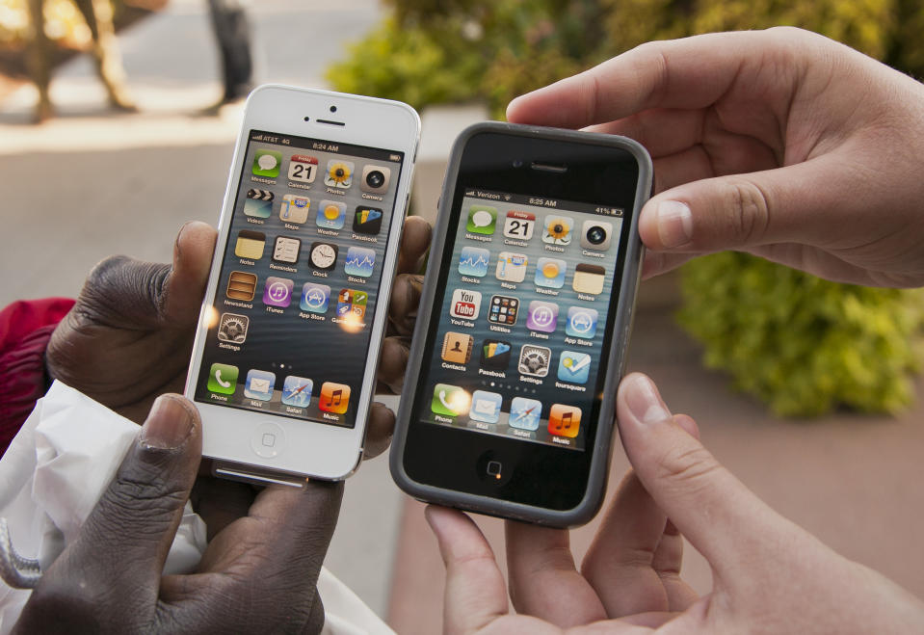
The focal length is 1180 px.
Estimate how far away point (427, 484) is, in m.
0.350
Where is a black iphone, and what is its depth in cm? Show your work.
Location: (524, 325)
Edge pixels: (489, 513), (559, 131)
Apparent size = √((559 - 489)² + (513 - 131)²) = 388 px
True size ≈ 11.8 cm
Depth = focal length × true size / apparent size = 1180 × 11.8 / 388 = 35.9 cm
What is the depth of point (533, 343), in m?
0.356
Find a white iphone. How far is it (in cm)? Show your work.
Location: (302, 282)
Edge pixels: (264, 479), (336, 94)
Apparent size = √((336 - 264)² + (479 - 94)²) = 392 px
True size ≈ 12.3 cm
Depth = focal length × true size / apparent size = 1180 × 12.3 / 392 = 37.0 cm
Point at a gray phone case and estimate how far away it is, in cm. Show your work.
Location: (612, 361)
Edge pixels: (496, 515), (563, 130)
Apparent size = √((563 - 496)² + (515 - 130)²) = 391 px
True size ≈ 11.6 cm
Depth = focal length × true size / apparent size = 1180 × 11.6 / 391 = 35.0 cm
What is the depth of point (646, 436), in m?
0.320
